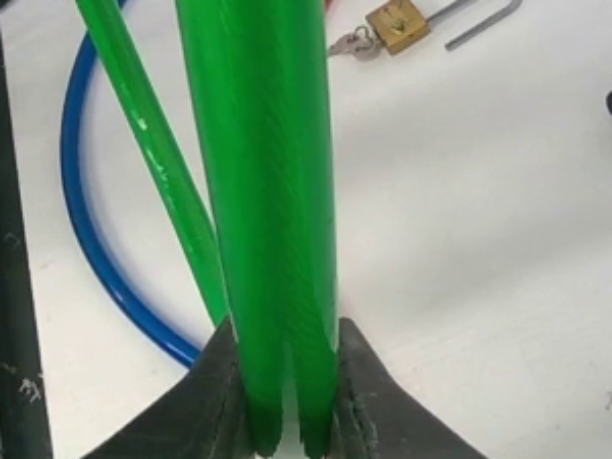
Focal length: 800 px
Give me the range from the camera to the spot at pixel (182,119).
It's roughly 49.3 cm from the lens.

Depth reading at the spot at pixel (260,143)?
It's about 7.2 cm away.

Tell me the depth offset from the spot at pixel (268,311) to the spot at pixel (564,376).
The spot at pixel (564,376) is 25.9 cm farther back.

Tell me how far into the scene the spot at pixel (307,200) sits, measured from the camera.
7.8 cm, roughly.

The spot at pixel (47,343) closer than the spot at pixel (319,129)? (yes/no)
no

